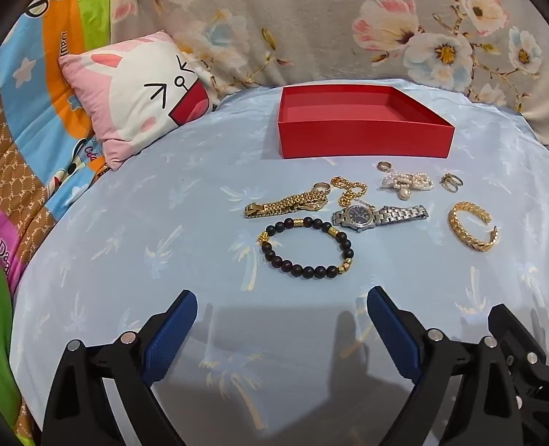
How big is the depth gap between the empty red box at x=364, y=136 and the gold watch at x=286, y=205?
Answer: approximately 3.8 cm
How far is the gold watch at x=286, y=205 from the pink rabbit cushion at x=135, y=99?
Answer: approximately 43.2 cm
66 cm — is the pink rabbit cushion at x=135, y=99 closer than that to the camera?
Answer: yes
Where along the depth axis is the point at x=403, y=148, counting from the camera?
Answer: approximately 24.1 cm
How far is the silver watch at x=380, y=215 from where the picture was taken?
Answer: approximately 17.2 cm
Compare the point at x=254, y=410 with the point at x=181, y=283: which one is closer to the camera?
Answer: the point at x=254, y=410
